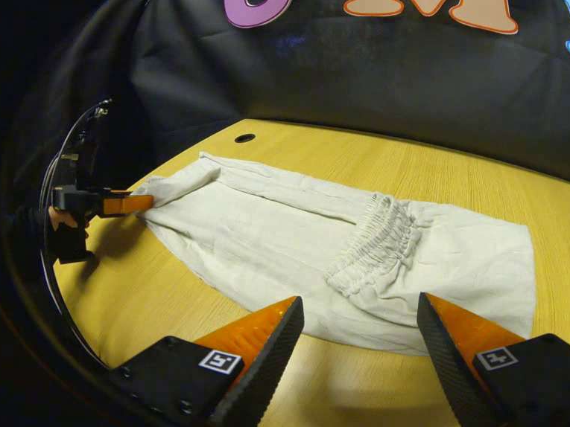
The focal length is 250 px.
closest to cam between the yellow wooden table seen at x=479, y=174 and the spot at x=493, y=311?
A: the spot at x=493, y=311
B: the yellow wooden table seen at x=479, y=174
Answer: A: the spot at x=493, y=311
Checking: how far is the spot at x=520, y=67 from my camera right now?
A: 32.2 cm
B: 19.5 cm
Answer: B: 19.5 cm
What distance separates the spot at x=553, y=295 from the yellow wooden table seen at x=479, y=174?
A: 45.7 cm
B: 66.2 cm
C: 31.5 cm
Answer: C: 31.5 cm
how far behind the spot at x=412, y=106, depth-wise, is the spot at x=186, y=61?
A: 7.3 cm
B: 12.2 cm
Answer: B: 12.2 cm
What's the range from the camera to the spot at x=313, y=299?
A: 33.4 cm
B: 22.9 cm
Answer: B: 22.9 cm
Tell me if the spot at x=206, y=270 is beyond 12 cm from the camera.
A: No
B: Yes
Answer: B: Yes
